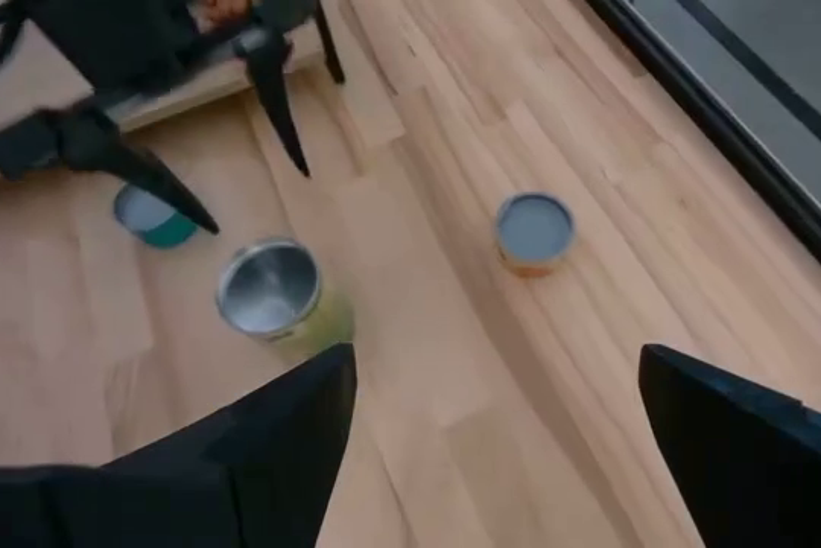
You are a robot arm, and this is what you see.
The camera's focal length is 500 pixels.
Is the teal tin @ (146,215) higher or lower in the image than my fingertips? The teal tin @ (146,215) is higher in the image.
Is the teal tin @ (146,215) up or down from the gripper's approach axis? You'd move down.
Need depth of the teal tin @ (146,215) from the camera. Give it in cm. The depth is 42.8 centimeters.
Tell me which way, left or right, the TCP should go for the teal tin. Looks like left.
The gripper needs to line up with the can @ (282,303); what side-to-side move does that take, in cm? It comes to 12.4 centimeters left.
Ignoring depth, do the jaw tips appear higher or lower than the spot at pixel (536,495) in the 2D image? The jaw tips are higher in the 2D image.
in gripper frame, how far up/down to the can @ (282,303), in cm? Move the gripper 7.1 centimeters down.
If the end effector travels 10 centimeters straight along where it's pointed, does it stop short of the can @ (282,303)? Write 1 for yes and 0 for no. 1
